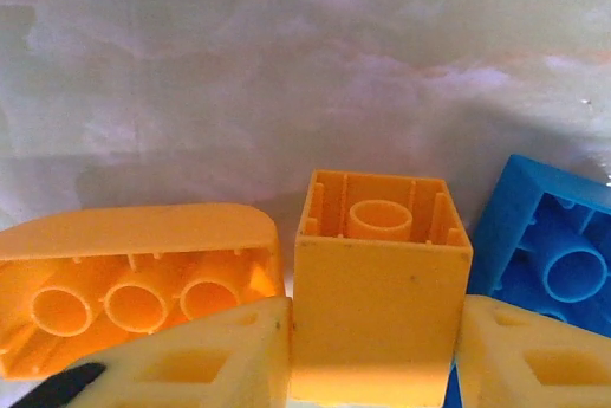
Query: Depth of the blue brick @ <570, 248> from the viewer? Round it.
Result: Roughly 0.09 meters.
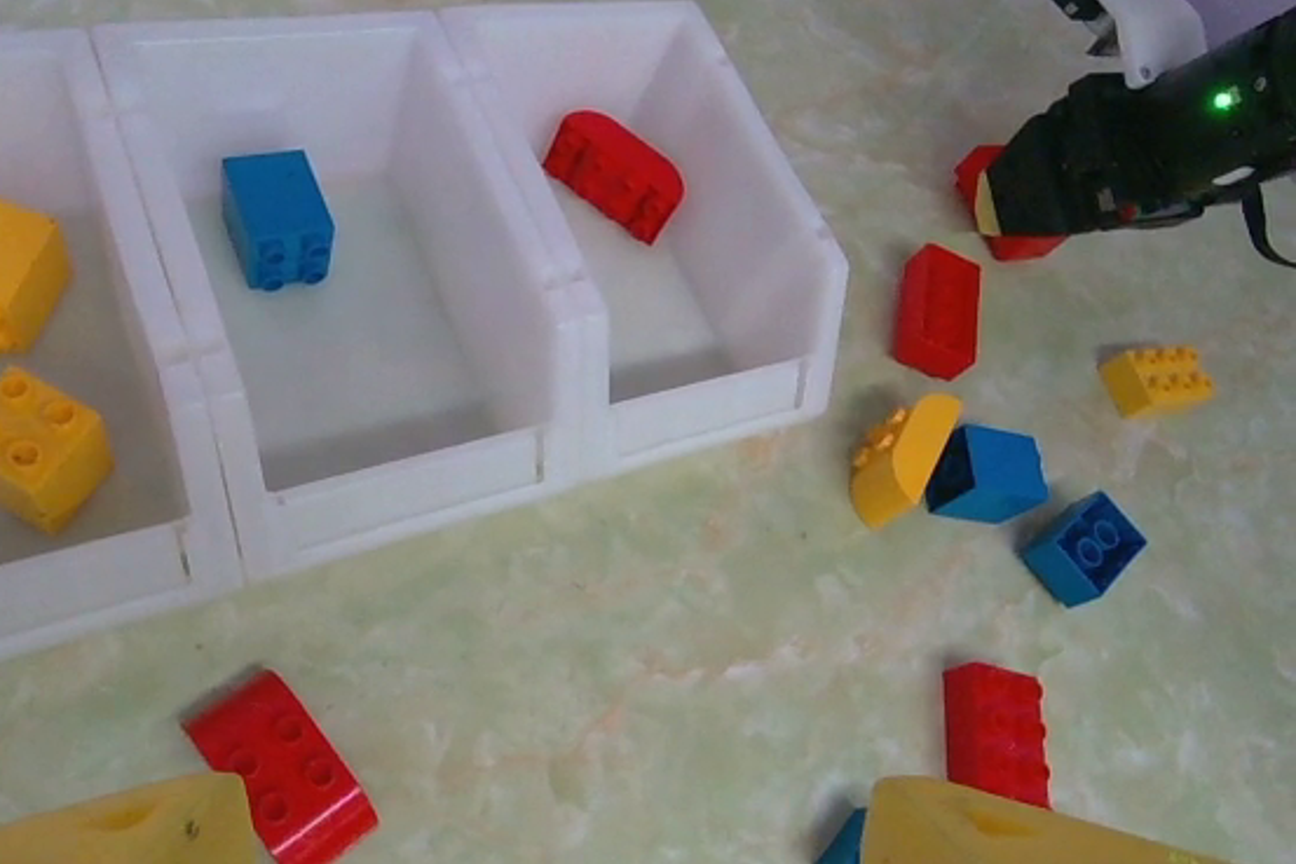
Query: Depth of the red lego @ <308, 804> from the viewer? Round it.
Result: Roughly 0.28 meters.
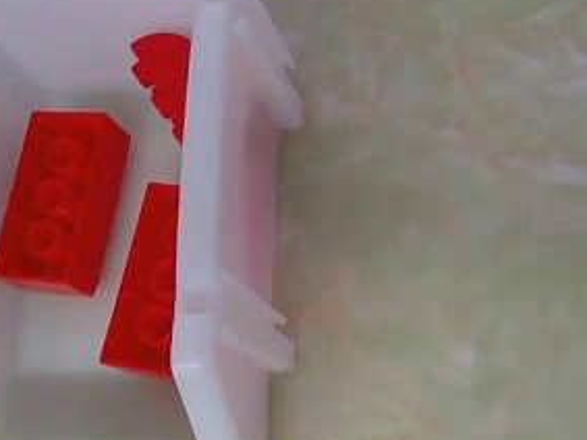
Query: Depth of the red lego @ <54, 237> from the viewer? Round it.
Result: Roughly 0.28 meters.
